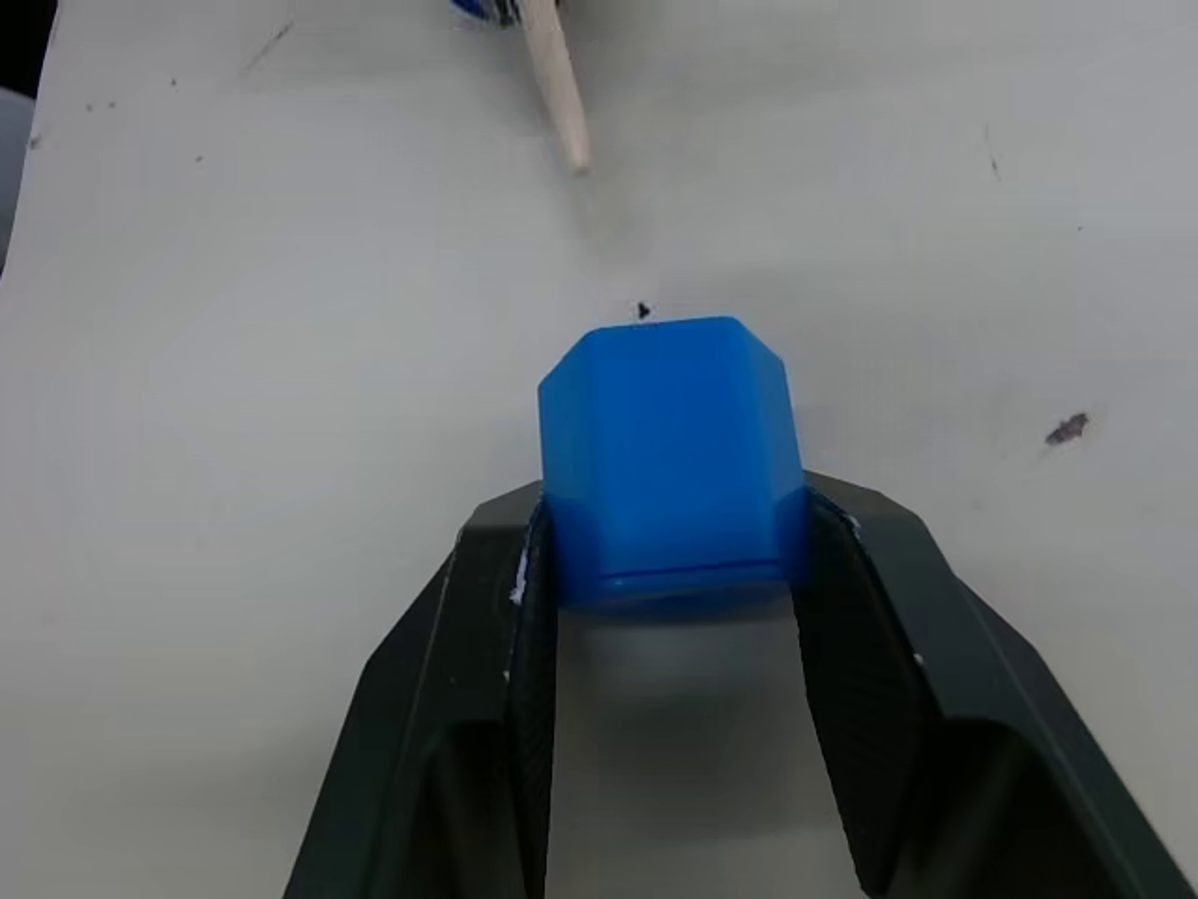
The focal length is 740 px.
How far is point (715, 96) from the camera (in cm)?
12.5
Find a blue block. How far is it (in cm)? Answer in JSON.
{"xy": [671, 467], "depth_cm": 7.8}
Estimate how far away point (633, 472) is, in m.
0.079
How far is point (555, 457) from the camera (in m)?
0.089
